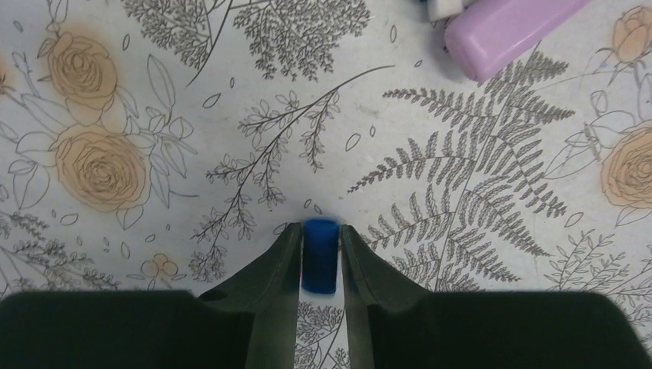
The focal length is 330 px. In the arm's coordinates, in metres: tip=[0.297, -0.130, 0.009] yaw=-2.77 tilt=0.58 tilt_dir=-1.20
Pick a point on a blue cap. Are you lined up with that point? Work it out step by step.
Blue cap: pixel (320, 230)
Going straight down, the gripper lands at: (322, 229)
Offset right in the picture ≈ -0.001 m
Offset up in the picture ≈ 0.003 m
Picture right, in the arm's axes = (cos(yaw), sin(yaw)) = (cos(-2.77), sin(-2.77)) = (-0.932, -0.363)
Picture up, in the arm's axes = (-sin(yaw), cos(yaw)) = (0.363, -0.932)
Move = offset right * picture right + offset up * picture up = -0.001 * (-0.932, -0.363) + 0.003 * (0.363, -0.932) = (0.002, -0.002) m
Goal = tip + move = (0.297, -0.130) + (0.002, -0.002) = (0.299, -0.132) m
Distance to move = sqrt(0.002^2 + (-0.002)^2) = 0.003 m
Lined up (within 0.02 m)? 0.003 < 0.02, so yes
